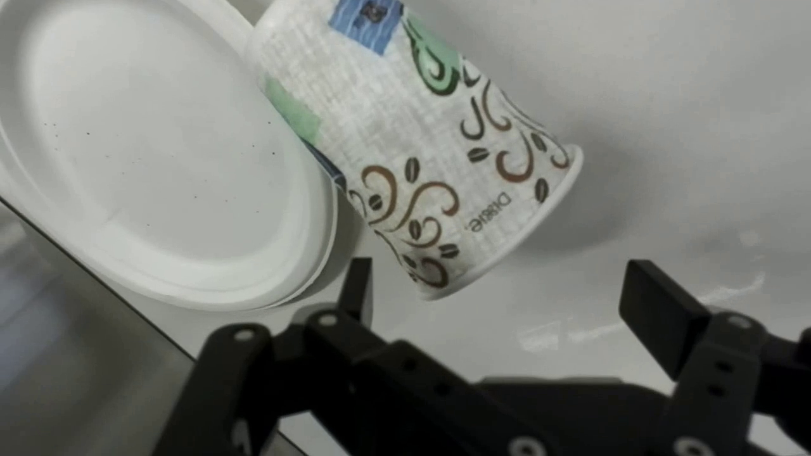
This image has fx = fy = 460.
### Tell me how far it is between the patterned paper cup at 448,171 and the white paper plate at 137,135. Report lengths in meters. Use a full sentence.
Between the patterned paper cup at 448,171 and the white paper plate at 137,135, the distance is 0.214 meters.

